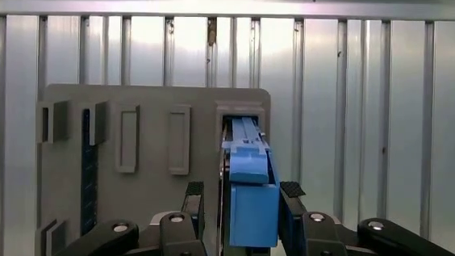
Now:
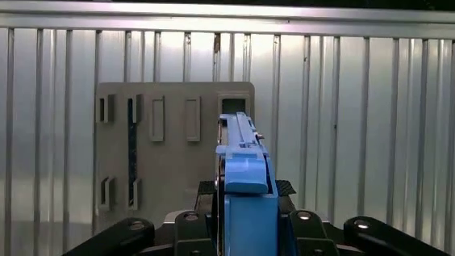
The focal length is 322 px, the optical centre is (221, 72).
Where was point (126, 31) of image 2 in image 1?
[82, 16]
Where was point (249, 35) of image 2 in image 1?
[258, 19]
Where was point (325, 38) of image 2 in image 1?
[369, 23]
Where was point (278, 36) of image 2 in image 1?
[300, 21]
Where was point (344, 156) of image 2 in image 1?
[397, 194]
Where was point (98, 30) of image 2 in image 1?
[42, 15]
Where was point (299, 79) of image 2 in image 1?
[332, 83]
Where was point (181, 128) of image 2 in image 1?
[161, 156]
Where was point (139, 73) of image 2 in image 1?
[101, 75]
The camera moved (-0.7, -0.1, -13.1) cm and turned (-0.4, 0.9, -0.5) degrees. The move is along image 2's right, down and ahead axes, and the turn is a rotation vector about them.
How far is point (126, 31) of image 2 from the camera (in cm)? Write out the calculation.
Same point in image 1: (82, 16)
Lens distortion: small
With the camera's turn undone = (82, 16) rotated by (0.4, -0.9, 0.5) degrees = (76, 12)
Disparity in x = 76 - 126 = -50 px
Pixels from centre = 76 - 221 = -145 px
Depth = (focal length × move right - pixels from centre × move ahead) / disparity = (322 × (-0.7) - (-145) × (-13.1)) / (-50) = (-225.4 - 1899.5) / (-50) = -2124.9 / (-50) = 42.5 cm
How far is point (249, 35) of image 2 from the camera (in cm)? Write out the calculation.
Same point in image 1: (258, 19)
Lens distortion: small
With the camera's turn undone = (258, 19) rotated by (0.4, -0.9, 0.5) degrees = (253, 17)
Disparity in y = 17 - 35 = -18 px
Pixels from centre = 17 - 72 = -55 px
Depth = (focal length × move down - pixels from centre × move ahead) / disparity = (322 × (-0.1) - (-55) × (-13.1)) / (-18) = (-32.2 - 720.5) / (-18) = -752.7 / (-18) = 41.8 cm
